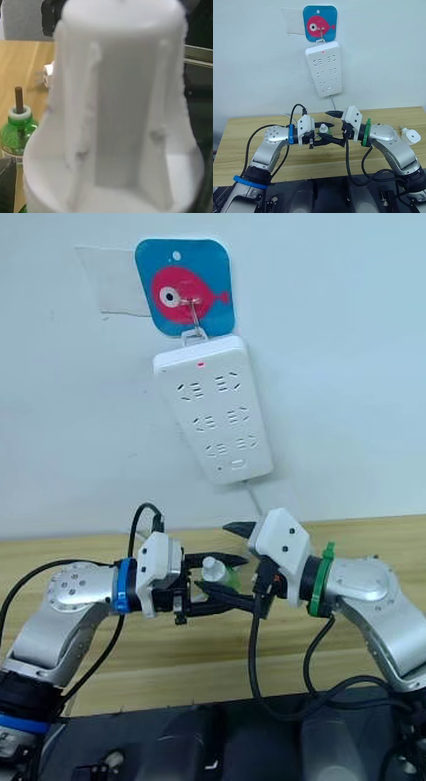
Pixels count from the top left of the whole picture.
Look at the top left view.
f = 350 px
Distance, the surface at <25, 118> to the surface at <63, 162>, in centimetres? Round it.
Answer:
28 centimetres
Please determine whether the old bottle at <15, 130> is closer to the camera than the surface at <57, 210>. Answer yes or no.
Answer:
No
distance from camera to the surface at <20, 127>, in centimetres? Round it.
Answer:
34 centimetres
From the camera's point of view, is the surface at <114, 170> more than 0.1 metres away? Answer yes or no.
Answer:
No
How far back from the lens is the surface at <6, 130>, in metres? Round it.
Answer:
0.34 metres
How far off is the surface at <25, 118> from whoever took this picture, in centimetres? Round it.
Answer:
33 centimetres
